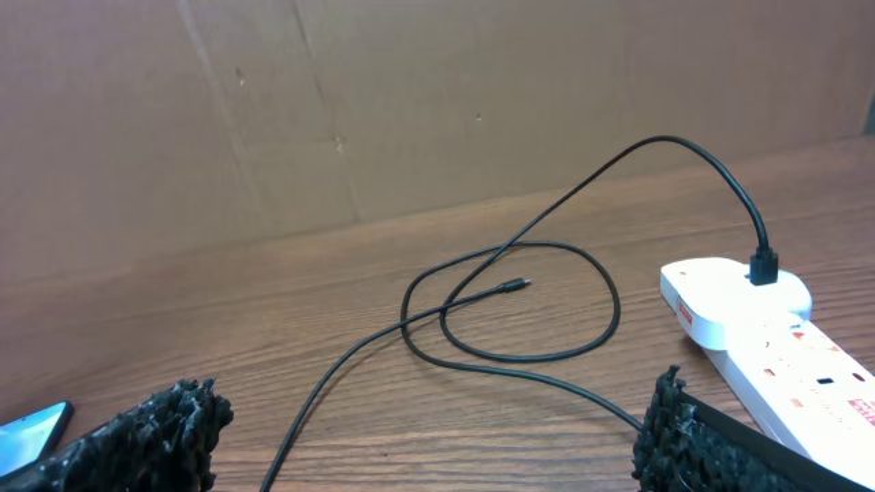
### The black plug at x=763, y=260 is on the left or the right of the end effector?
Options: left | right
right

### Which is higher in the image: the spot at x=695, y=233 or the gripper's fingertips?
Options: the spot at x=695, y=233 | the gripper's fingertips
the spot at x=695, y=233

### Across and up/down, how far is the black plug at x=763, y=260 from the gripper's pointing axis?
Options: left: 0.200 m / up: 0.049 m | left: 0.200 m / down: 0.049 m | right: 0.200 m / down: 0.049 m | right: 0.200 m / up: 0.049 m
right: 0.200 m / down: 0.049 m

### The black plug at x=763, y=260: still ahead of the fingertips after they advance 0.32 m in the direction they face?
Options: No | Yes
No

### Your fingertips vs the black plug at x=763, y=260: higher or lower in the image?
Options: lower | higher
lower

